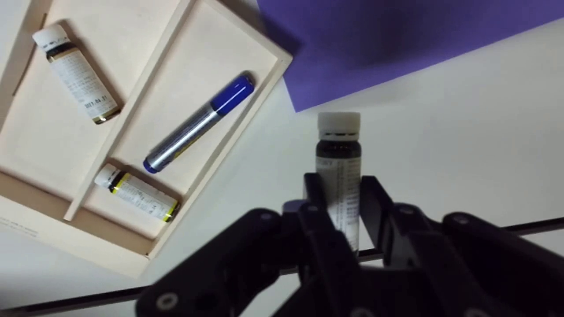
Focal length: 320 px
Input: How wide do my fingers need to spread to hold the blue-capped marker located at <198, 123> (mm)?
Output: The blue-capped marker located at <198, 123>: about 19 millimetres.
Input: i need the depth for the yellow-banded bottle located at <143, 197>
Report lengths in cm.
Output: About 30.9 centimetres from the camera.
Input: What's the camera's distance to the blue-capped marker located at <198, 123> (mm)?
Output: Around 285 millimetres.
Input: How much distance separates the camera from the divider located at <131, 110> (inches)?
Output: 10.9 inches.
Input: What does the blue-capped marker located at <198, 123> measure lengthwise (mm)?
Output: 131 millimetres.
